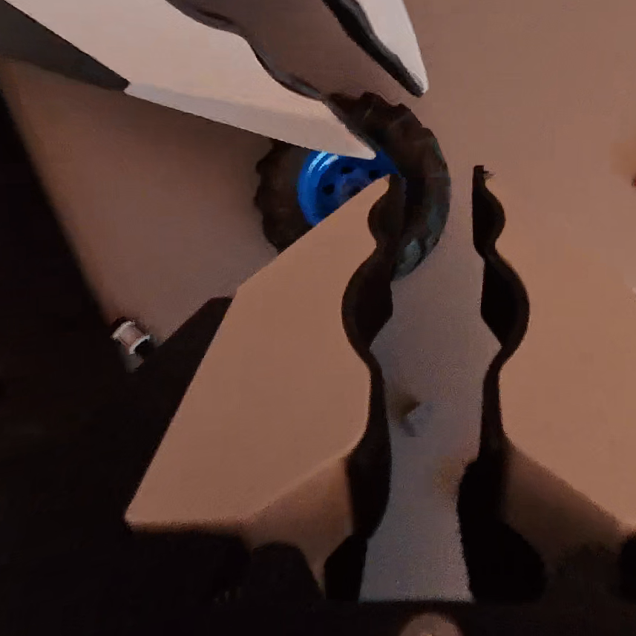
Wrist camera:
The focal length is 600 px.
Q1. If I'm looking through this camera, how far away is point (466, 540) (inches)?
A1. 7.2 in

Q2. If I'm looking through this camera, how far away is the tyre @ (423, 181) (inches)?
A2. 6.4 in

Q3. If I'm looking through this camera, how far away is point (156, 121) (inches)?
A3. 8.0 in

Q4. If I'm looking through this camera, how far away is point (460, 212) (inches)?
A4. 7.2 in

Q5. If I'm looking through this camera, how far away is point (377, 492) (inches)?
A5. 3.1 in

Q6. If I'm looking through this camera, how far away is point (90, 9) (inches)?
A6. 4.7 in

